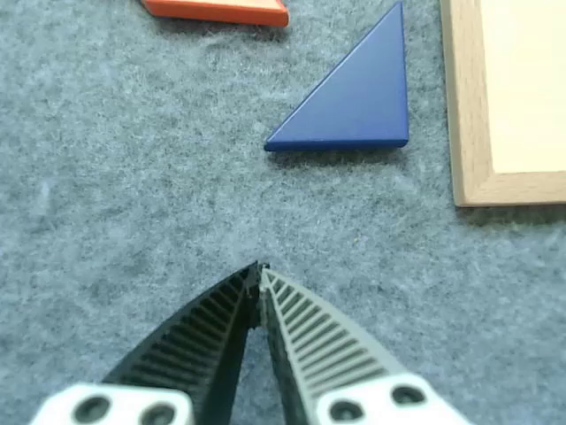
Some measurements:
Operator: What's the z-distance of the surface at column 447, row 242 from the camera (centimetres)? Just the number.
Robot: 13.3
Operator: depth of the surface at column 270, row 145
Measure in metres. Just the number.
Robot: 0.131
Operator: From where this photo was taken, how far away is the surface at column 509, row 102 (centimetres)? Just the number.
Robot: 12.8
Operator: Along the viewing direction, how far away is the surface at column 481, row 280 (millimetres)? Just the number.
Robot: 131
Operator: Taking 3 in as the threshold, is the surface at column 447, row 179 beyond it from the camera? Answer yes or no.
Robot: yes
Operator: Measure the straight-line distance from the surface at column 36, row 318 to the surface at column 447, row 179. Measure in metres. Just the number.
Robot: 0.148
